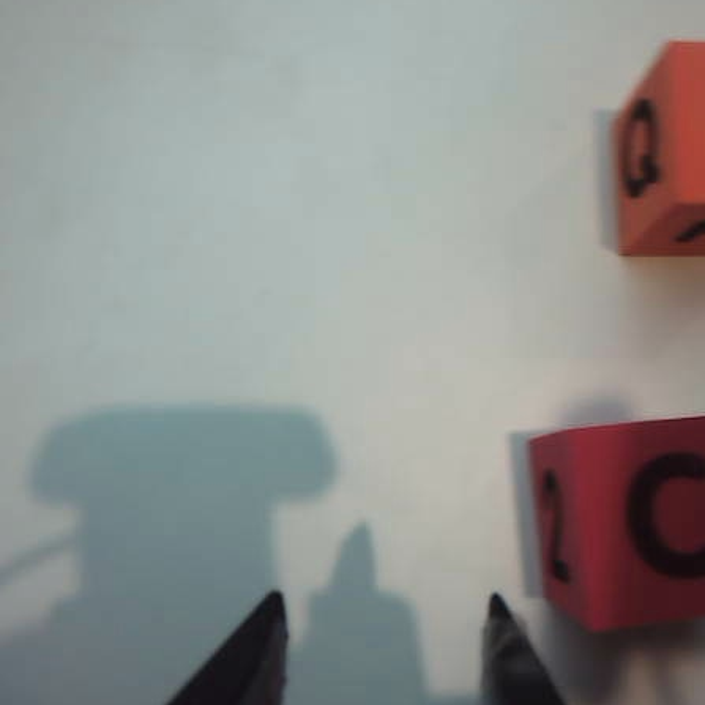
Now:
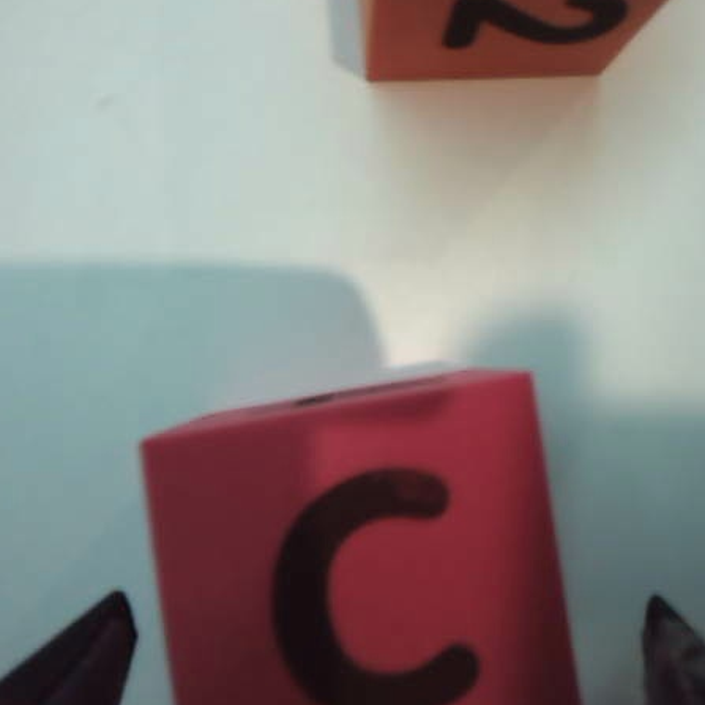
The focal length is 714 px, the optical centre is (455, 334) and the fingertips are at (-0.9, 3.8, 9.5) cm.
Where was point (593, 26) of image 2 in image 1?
out of view
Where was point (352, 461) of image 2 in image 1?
[661, 448]
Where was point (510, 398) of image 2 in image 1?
out of view
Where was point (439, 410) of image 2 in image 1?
[703, 427]
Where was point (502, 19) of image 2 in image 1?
out of view
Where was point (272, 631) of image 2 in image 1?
[626, 525]
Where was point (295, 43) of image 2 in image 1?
[578, 233]
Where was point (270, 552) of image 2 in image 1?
[623, 488]
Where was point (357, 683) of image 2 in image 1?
[667, 556]
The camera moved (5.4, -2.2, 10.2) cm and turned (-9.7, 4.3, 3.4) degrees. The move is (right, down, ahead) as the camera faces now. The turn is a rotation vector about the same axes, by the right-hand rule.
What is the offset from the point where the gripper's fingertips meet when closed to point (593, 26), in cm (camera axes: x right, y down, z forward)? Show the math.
Same point in image 1: out of view, so can't triangulate
Estimated depth ≈ 13.0 cm
Right of the camera = (x - centre x) · depth / focal length = (593 - 455) · 13.0 / 714 = 2.5 cm
Down from the camera = (y - centre y) · depth / focal length = (26 - 334) · 13.0 / 714 = -5.6 cm
From the fingertips = (right, down, depth) - fingertips = (2.5, -5.6, 13.0) - (-0.9, 3.8, 9.5) = (3.4, -9.4, 3.5) cm
Between the fingers? no
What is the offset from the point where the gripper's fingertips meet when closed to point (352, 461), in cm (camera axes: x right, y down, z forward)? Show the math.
Same point in image 1: (661, 448)
Lens distortion: small
Corrected for the turn = (661, 448) rotated by (9.7, -4.3, -3.4) degrees = (605, 315)
Disparity in x = 605 - 352 = 253 px
Pixels from centre = 605 - 455 = 150 px
Depth = (focal length · move right - pixels from centre · move ahead) / disparity = (714 · 5.4 - 150 · 10.2) / 253 = (3855.6 - 1530) / 253 = 2325.6 / 253 = 9.2 cm
Right of the camera = (x - centre x) · depth / focal length = (352 - 455) · 9.2 / 714 = -1.3 cm
Down from the camera = (y - centre y) · depth / focal length = (461 - 334) · 9.2 / 714 = 1.6 cm
From the fingertips = (right, down, depth) - fingertips = (-1.3, 1.6, 9.2) - (-0.9, 3.8, 9.5) = (-0.4, -2.2, -0.3) cm
Between the fingers? no
